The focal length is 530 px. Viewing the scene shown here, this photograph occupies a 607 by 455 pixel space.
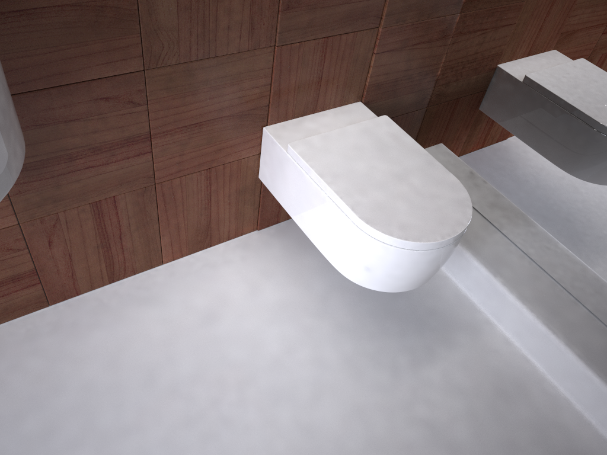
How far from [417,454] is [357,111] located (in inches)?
35.9

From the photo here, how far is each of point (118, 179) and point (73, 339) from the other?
0.44 meters

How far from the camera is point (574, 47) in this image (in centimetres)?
126

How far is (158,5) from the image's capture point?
101cm

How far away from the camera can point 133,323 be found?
1.40 m

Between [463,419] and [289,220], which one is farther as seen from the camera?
[289,220]

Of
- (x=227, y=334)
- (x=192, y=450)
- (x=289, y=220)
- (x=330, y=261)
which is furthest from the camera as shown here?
(x=289, y=220)

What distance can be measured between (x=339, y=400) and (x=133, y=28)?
97 cm

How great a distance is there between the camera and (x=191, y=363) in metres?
1.34

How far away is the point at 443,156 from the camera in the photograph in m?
1.74

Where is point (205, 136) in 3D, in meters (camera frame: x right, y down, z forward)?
(-0.24, -0.23, 1.30)

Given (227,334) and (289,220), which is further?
(289,220)

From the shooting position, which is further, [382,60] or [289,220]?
[289,220]

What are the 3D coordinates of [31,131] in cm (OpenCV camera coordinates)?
(-54, -19, 104)

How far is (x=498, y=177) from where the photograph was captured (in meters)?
1.58

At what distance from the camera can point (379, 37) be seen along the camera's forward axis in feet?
4.56

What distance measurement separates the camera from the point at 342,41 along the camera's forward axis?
134 centimetres

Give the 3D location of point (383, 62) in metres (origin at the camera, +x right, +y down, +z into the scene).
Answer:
(0.22, -0.46, 1.46)

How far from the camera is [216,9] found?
3.56ft

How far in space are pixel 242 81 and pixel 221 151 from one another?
0.66ft

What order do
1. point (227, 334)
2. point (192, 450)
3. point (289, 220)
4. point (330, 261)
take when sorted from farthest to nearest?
point (289, 220), point (227, 334), point (330, 261), point (192, 450)

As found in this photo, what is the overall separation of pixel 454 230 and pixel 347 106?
530 millimetres

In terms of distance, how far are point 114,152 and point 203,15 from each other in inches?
14.2
